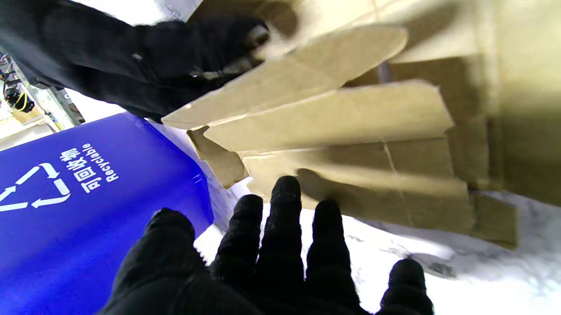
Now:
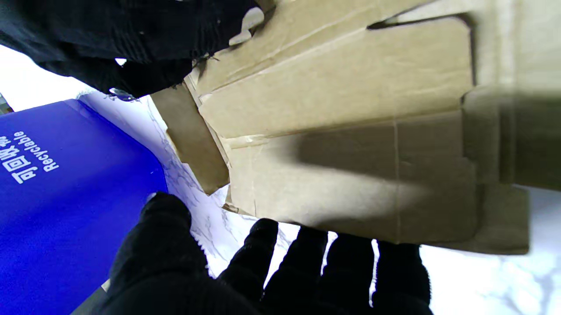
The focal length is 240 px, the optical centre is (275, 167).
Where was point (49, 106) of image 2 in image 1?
[110, 119]
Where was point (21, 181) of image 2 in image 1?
[88, 190]
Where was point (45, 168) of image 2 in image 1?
[107, 178]
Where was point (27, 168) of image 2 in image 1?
[93, 179]
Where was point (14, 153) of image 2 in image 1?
[82, 164]
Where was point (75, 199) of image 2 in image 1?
[131, 208]
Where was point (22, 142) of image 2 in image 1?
[88, 154]
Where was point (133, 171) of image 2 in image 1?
[179, 182]
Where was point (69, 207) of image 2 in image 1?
[126, 215]
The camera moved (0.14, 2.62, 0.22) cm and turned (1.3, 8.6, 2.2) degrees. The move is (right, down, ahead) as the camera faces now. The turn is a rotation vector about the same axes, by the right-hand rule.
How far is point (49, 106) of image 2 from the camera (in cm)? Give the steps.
Match in image 1: (110, 119)
Lens distortion: small
Without the rotation = (110, 119) rotated by (-1.3, -8.6, -2.2) degrees = (49, 127)
Disparity in y = 127 − 106 = 21 px
Pixels from centre = 127 − 167 = -40 px
Depth = (focal length × move down − pixels from centre × move ahead) ÷ disparity = (240 × 2.62 − (-40) × 0.22) ÷ 21 = (628.8 − (-8.8)) ÷ 21 = 637.6 ÷ 21 = 30.4 cm
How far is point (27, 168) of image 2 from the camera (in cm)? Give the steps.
Match in image 1: (93, 179)
Lens distortion: small
Without the rotation = (93, 179) rotated by (-1.3, -8.6, -2.2) degrees = (29, 195)
Disparity in y = 195 − 168 = 27 px
Pixels from centre = 195 − 167 = 28 px
Depth = (focal length × move down − pixels from centre × move ahead) ÷ disparity = (240 × 2.62 − 28 × 0.22) ÷ 27 = (628.8 − 6.16) ÷ 27 = 622.64 ÷ 27 = 23.1 cm
